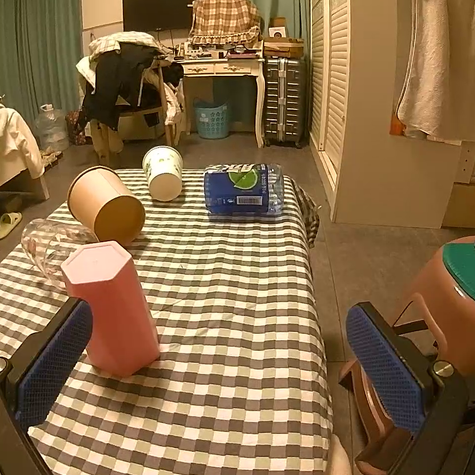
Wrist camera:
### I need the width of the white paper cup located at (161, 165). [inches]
About 2.4 inches

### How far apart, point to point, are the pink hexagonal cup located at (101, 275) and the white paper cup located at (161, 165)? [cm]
About 31.7 centimetres

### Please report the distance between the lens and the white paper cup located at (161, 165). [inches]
About 19.0 inches

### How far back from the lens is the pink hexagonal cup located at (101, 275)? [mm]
About 189 millimetres

